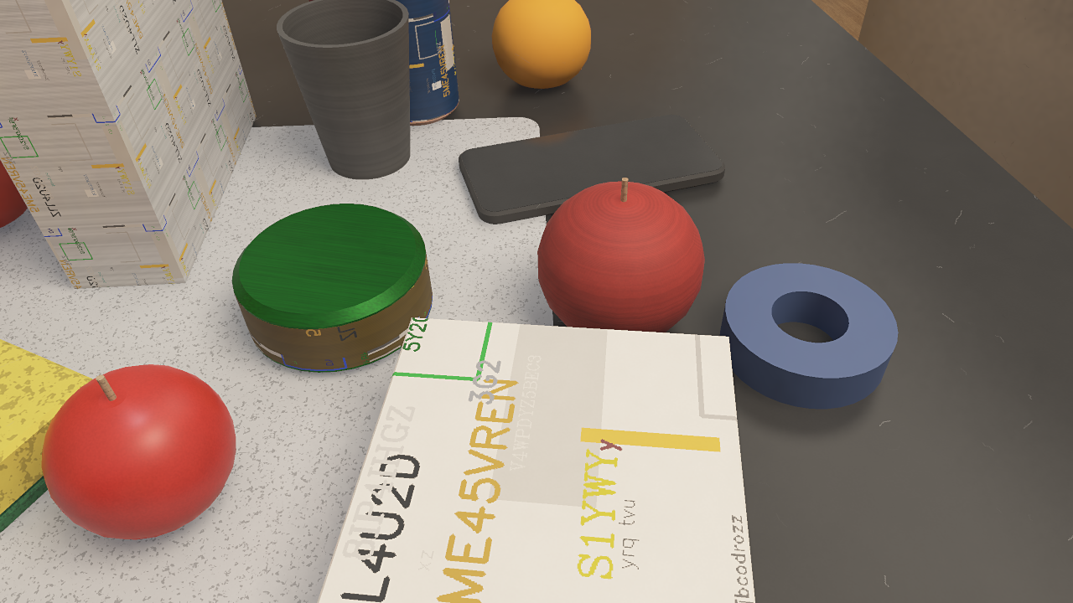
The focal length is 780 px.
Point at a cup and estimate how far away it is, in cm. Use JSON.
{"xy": [354, 80], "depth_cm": 40.1}
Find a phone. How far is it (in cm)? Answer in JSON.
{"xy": [584, 163], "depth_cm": 44.2}
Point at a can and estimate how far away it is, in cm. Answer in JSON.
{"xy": [333, 286], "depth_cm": 32.8}
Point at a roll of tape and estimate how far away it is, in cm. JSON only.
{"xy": [803, 362], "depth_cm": 31.3}
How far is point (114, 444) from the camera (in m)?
0.247
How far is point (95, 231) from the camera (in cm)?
36.1
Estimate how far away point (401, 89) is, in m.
0.424
